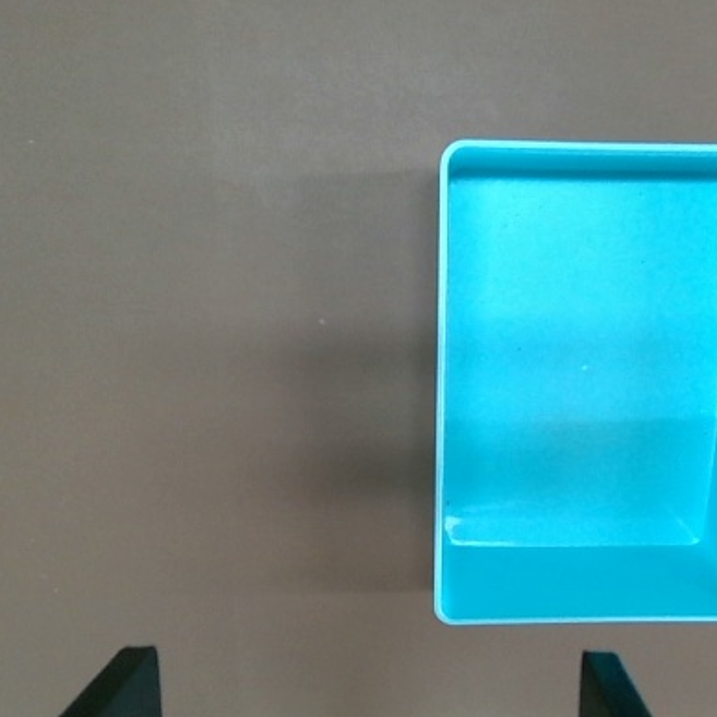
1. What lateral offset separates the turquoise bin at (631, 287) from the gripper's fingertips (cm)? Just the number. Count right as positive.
17.1
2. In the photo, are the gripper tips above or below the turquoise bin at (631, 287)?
below
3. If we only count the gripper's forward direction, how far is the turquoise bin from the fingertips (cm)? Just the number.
38.9
